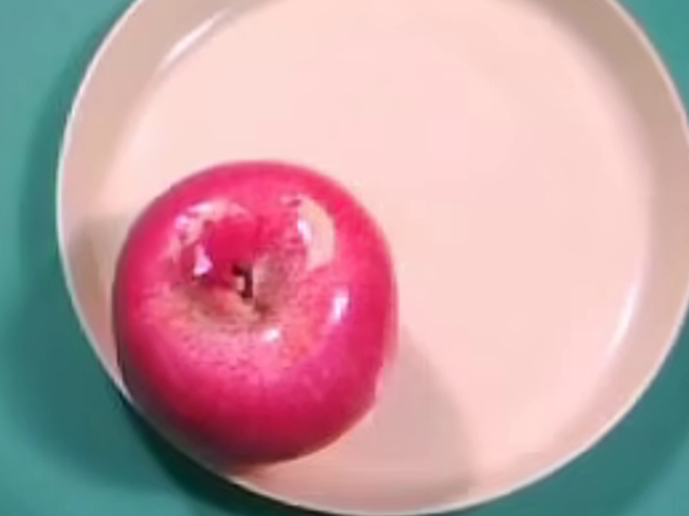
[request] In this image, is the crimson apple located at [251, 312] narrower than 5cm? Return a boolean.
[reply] false
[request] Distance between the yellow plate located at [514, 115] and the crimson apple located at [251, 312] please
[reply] My estimate is 13.0cm.
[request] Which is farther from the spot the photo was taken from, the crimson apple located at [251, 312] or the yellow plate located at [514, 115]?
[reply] the yellow plate
